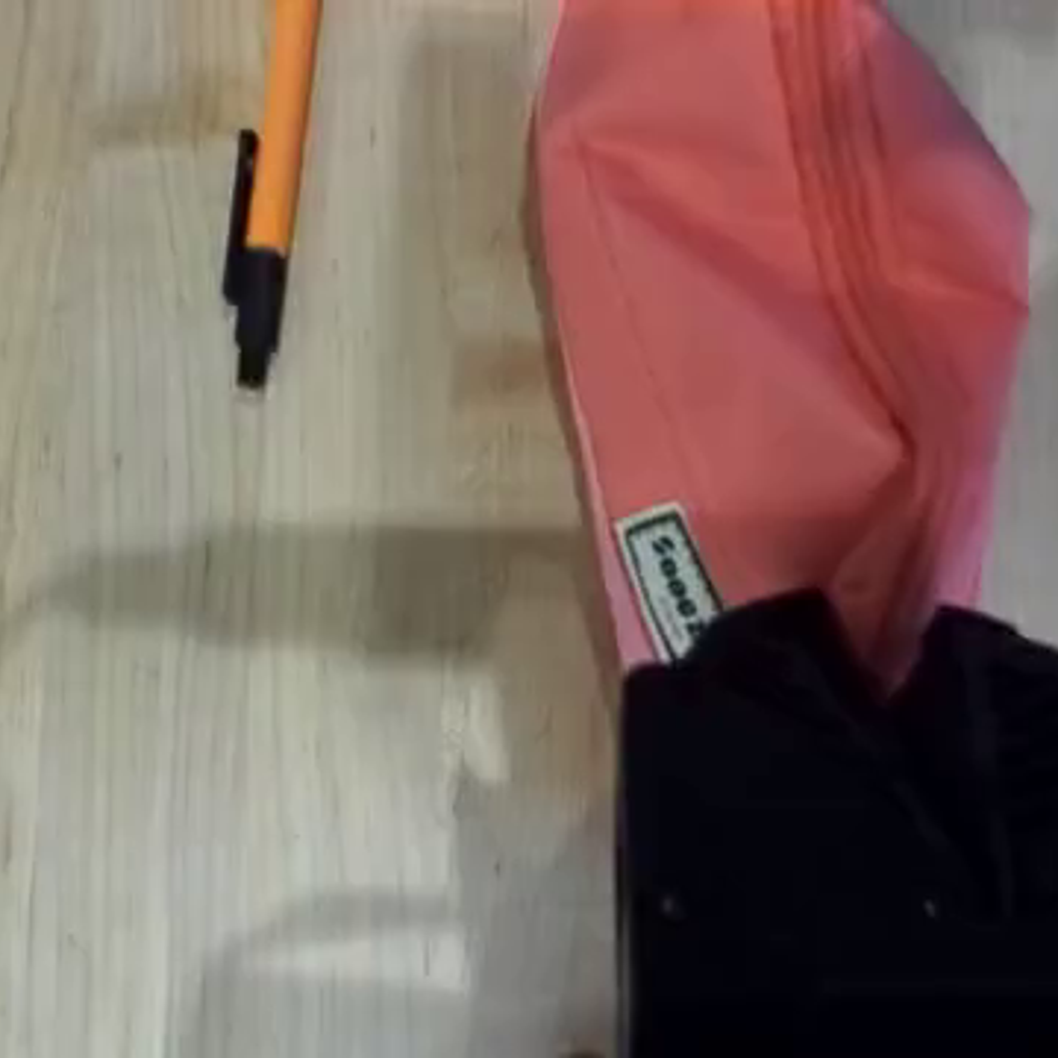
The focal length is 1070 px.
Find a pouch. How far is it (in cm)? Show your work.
Location: (777, 324)
Edges: (556, 343), (1018, 343)
Size in the image = 1018 - 556 = 462 px
Actual size ~ 9.0 cm
Distance from the camera = focal length * actual size / size in the image = 1070 * 9.0 / 462 = 20.8 cm
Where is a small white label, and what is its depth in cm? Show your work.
Location: (665, 580)
Edges: (635, 592), (705, 568)
Size in the image = sqrt((705 - 635)**2 + (592 - 568)**2) = 74 px
Actual size ~ 1.4 cm
Distance from the camera = focal length * actual size / size in the image = 1070 * 1.4 / 74 = 20.2 cm
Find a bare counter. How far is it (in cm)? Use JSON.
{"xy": [51, 589], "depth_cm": 25.0}
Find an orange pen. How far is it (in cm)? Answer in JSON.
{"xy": [280, 148], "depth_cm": 26.0}
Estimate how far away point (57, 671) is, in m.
0.248
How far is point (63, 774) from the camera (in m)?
0.245
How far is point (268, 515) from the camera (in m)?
0.257
